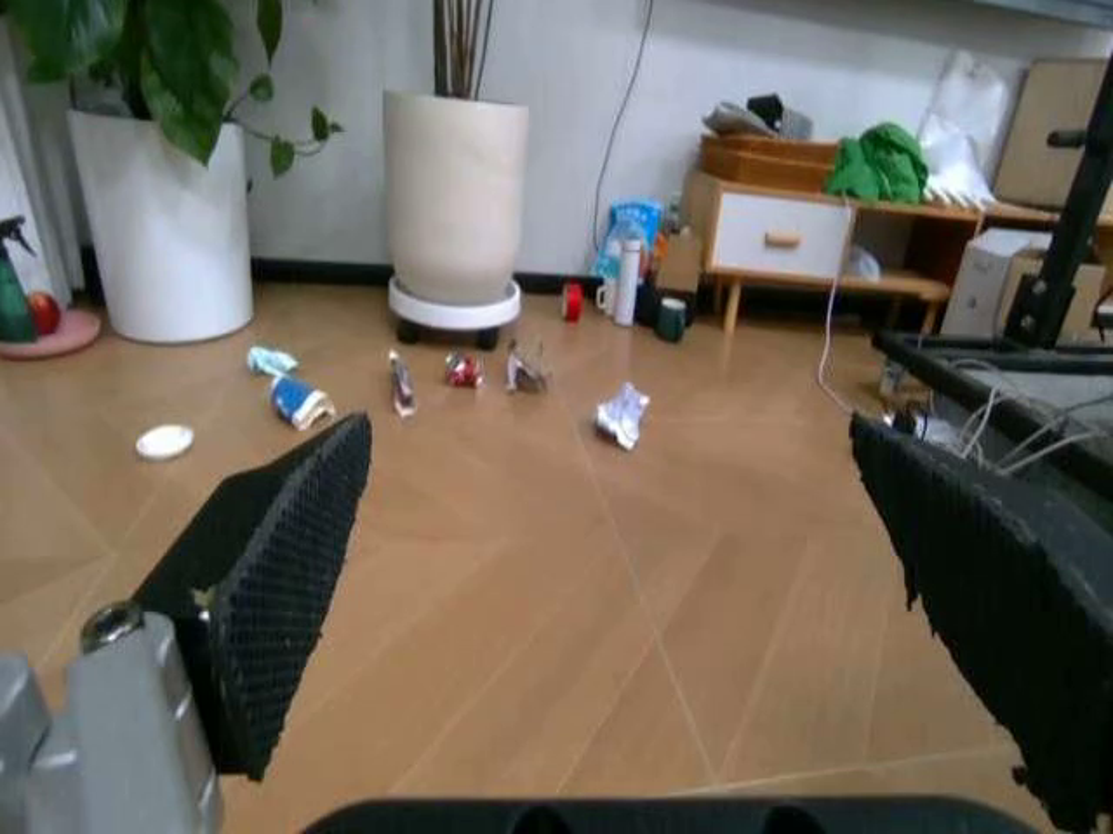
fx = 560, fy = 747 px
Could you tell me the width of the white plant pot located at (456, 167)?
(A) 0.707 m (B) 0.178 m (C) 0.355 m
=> C
